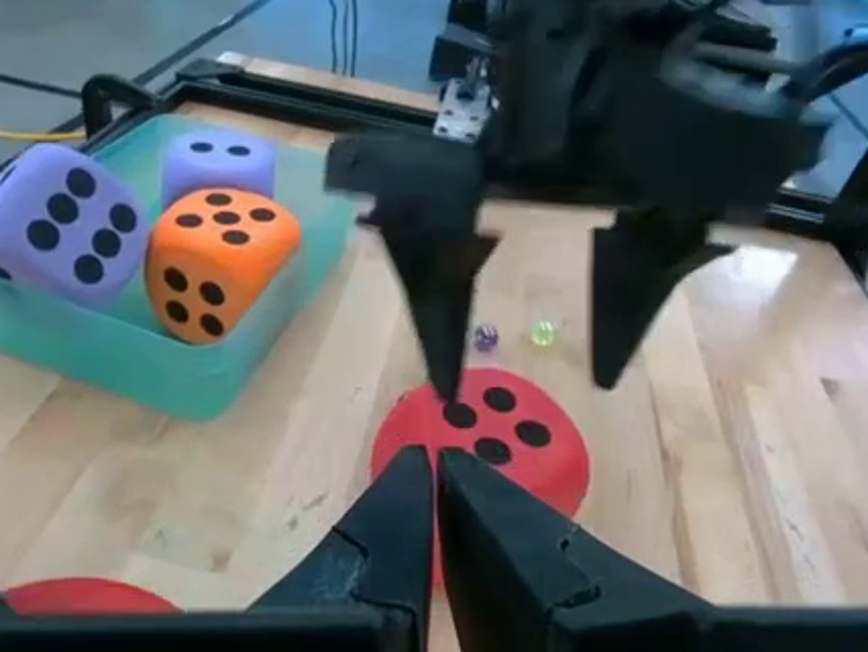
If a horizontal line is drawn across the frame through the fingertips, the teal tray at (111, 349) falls above it.
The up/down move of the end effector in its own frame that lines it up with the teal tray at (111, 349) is 6.7 cm down.
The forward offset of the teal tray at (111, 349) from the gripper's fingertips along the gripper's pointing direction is 24.7 cm.
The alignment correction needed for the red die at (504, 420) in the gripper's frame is 5.0 cm to the right and 7.7 cm down.
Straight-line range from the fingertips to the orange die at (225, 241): 30.5 cm.
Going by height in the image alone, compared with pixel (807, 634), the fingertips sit higher.
